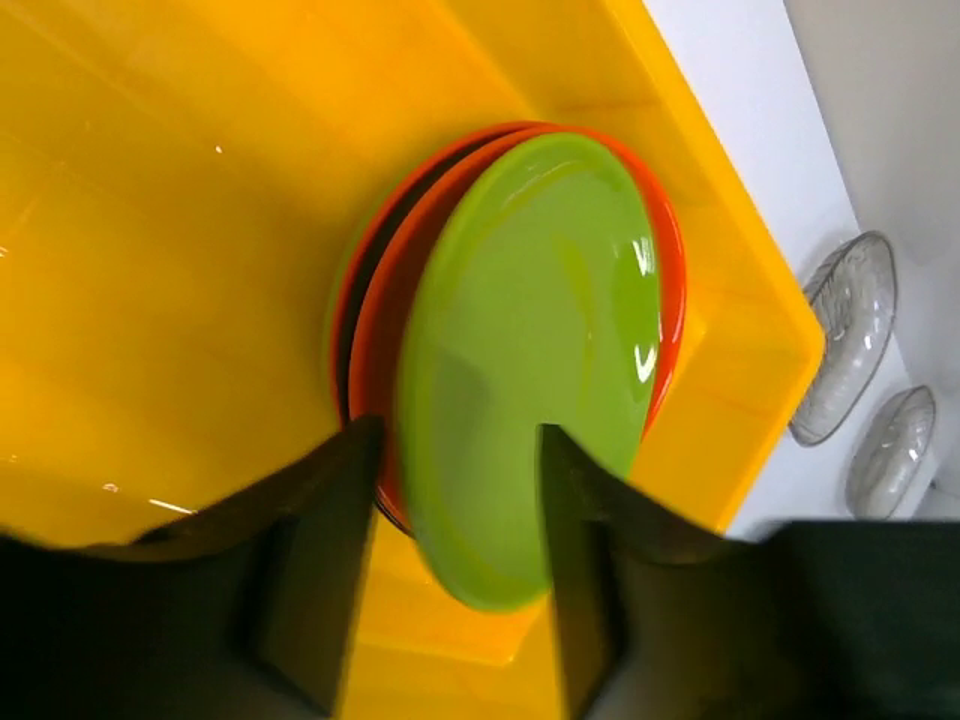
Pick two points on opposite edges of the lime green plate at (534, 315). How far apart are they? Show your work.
Actual size: about 13.5 cm
Opposite edges: (483, 607), (569, 134)
Size in pixels = sqrt((569 - 483)^2 + (607 - 134)^2) = 481 px
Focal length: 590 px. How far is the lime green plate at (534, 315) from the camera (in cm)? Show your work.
Depth = focal length * actual size / size in pixels = 590 * 13.5 / 481 = 16.6 cm
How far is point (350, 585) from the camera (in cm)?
12.2
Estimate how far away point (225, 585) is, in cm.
6.4
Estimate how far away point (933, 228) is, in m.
0.367
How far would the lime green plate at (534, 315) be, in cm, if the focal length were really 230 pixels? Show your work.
Depth = focal length * actual size / size in pixels = 230 * 13.5 / 481 = 6.5 cm
